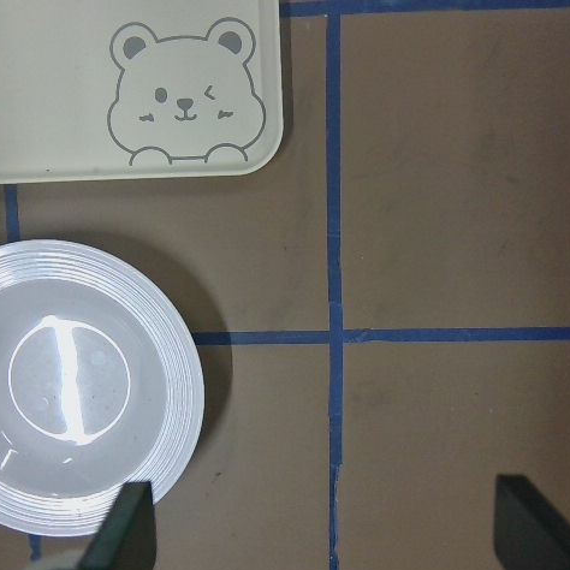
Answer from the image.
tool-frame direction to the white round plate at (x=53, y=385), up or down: Down
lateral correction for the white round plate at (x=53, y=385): Left 7.4 inches
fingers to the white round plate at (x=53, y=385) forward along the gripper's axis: 10.6 inches
